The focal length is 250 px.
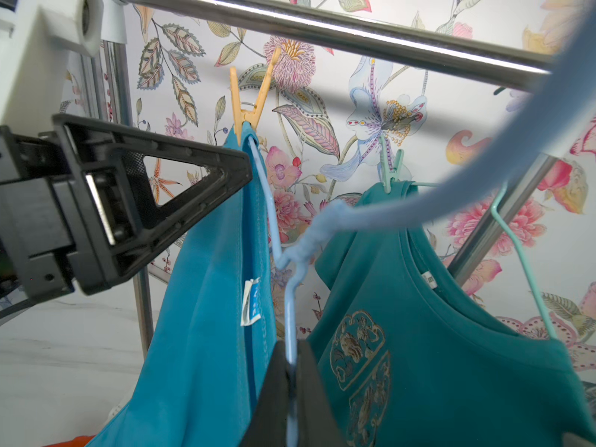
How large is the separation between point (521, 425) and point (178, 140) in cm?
24.8

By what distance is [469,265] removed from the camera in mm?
243

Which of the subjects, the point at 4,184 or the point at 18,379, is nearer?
the point at 4,184

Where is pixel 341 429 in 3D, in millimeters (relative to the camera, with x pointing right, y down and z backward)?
(60, 268, -361)

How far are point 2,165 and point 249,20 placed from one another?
0.190 meters

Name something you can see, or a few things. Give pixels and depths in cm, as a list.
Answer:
- teal shirt (444, 329): 22.3 cm

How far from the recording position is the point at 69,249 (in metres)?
0.100

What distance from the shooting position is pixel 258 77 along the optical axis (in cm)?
45.7

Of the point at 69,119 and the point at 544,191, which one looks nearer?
the point at 69,119

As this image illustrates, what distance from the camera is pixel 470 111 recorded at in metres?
0.381

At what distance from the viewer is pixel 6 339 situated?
52.6 cm

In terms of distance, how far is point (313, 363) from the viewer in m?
0.082

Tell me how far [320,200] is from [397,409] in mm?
349

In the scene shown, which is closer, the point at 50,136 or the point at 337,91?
the point at 50,136

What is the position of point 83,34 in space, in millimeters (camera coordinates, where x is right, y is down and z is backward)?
(-108, -89, -119)

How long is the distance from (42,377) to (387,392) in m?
0.657

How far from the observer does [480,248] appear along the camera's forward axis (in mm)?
233

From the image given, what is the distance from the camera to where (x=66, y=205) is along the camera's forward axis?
9.4cm
